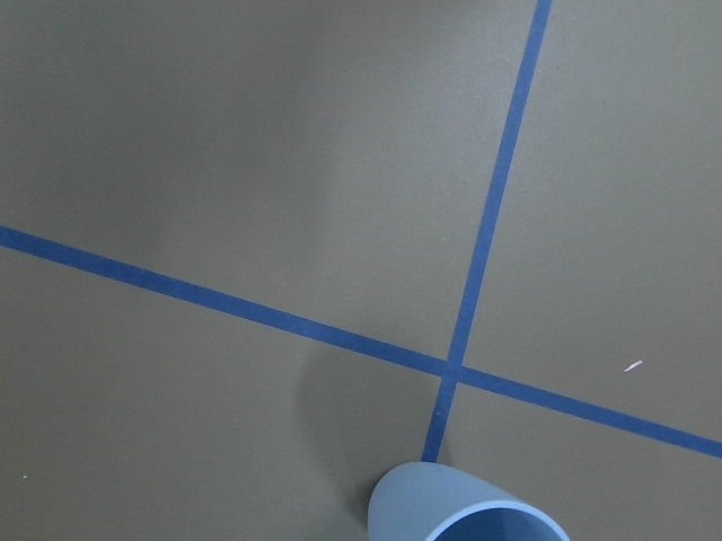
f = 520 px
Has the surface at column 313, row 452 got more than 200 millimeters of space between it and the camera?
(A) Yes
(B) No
(A)
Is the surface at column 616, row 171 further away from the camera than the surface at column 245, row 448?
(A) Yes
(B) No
(A)
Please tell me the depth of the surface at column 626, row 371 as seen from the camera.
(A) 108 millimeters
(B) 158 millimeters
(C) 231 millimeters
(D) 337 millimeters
(D)
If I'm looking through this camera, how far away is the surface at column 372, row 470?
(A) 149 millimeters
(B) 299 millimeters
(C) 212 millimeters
(B)
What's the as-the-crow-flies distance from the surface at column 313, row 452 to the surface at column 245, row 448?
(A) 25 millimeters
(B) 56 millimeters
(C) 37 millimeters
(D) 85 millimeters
(C)
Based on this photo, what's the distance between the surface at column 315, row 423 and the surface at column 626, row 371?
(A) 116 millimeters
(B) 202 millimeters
(B)
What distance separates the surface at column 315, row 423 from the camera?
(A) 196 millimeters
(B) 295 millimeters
(B)
